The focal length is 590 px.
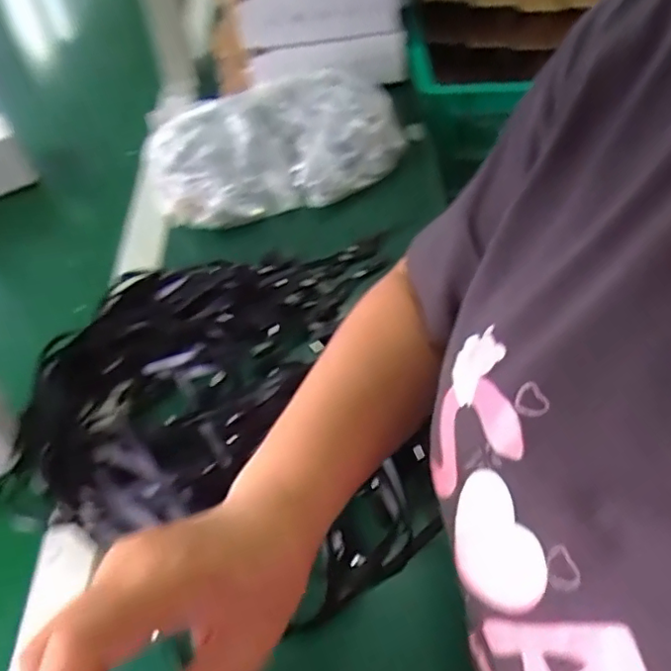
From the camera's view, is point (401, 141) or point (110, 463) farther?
point (401, 141)

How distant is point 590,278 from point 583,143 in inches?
2.29

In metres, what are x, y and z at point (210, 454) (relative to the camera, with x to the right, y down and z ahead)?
(-0.094, 0.090, 0.442)

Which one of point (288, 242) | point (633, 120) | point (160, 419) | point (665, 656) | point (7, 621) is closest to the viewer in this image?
point (665, 656)

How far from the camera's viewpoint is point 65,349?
0.506 metres

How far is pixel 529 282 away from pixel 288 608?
0.176m

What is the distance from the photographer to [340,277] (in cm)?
55.7

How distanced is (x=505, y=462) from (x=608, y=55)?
16.9cm

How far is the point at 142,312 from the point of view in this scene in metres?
0.523

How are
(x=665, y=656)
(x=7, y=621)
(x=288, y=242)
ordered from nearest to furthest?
(x=665, y=656), (x=7, y=621), (x=288, y=242)

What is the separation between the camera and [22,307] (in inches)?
31.30

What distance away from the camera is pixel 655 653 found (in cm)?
18.3

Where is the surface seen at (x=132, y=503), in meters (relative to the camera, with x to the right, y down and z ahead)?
(-0.145, 0.120, 0.420)

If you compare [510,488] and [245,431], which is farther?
[245,431]

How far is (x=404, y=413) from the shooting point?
0.376 meters

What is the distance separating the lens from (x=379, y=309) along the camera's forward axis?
39.9 centimetres

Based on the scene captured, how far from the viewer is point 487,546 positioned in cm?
24.8

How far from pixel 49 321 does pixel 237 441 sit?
52.6 cm

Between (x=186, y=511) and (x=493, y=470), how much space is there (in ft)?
0.808

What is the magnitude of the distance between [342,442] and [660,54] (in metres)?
0.229

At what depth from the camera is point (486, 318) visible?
284 millimetres

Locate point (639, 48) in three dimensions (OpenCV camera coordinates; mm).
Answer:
(116, -109, 224)

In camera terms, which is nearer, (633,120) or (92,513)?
(633,120)
